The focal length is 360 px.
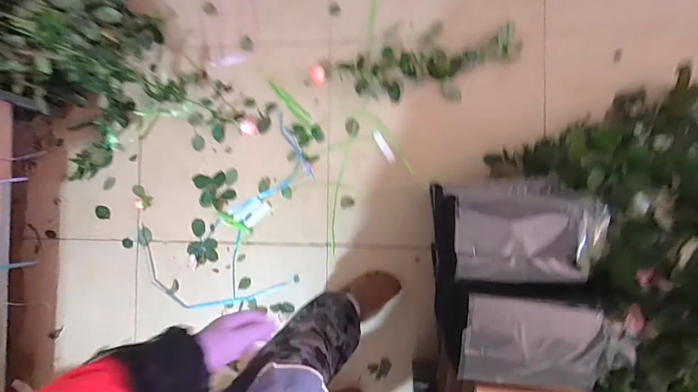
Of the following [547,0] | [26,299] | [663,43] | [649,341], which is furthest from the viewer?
[26,299]

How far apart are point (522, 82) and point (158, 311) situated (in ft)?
3.952

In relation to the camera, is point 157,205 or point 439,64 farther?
point 157,205

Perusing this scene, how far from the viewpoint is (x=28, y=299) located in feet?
3.550

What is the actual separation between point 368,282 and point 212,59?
78.2 centimetres

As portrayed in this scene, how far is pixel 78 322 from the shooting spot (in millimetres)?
1080

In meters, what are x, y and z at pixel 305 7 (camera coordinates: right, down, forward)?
(-0.124, -0.536, 1.023)

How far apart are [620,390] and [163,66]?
1307 mm

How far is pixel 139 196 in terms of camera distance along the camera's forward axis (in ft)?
3.540

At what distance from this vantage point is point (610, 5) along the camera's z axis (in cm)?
91.0

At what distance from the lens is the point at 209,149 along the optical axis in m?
1.060

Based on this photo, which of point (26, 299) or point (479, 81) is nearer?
point (479, 81)

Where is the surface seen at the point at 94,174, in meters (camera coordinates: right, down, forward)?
(-0.776, -0.064, 1.095)

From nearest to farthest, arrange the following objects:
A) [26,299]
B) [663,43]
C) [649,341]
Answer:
1. [649,341]
2. [663,43]
3. [26,299]

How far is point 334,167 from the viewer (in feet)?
3.306

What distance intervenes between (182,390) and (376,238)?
2.271ft

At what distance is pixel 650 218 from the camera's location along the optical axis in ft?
1.856

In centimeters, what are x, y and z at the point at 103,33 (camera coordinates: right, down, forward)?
(-64.9, -42.9, 94.9)

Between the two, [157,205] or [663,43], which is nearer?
[663,43]

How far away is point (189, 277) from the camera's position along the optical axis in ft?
3.495

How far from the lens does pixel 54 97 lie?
1059 millimetres

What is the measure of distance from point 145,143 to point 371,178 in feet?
2.277

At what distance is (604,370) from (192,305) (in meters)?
1.005
